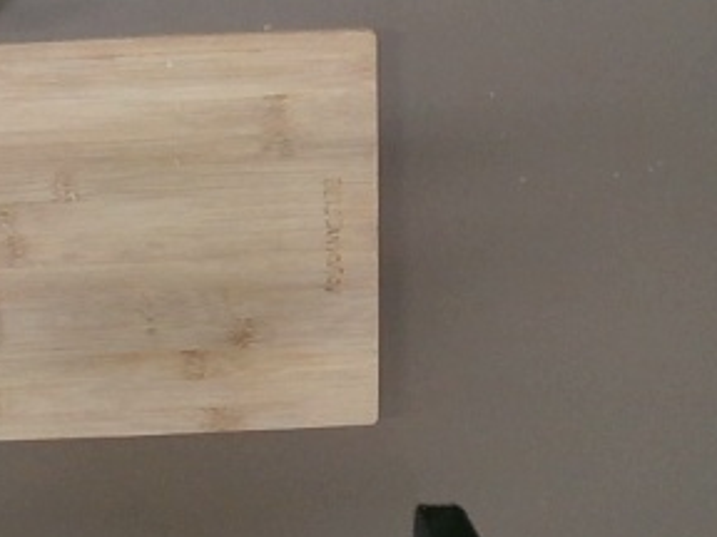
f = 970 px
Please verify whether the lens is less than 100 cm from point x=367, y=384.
Yes
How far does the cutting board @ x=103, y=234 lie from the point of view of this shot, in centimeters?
53.9
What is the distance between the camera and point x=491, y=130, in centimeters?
57.3
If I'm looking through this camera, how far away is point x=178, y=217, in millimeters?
543
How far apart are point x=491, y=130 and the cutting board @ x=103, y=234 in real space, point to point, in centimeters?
23.2
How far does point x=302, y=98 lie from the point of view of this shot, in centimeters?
53.5
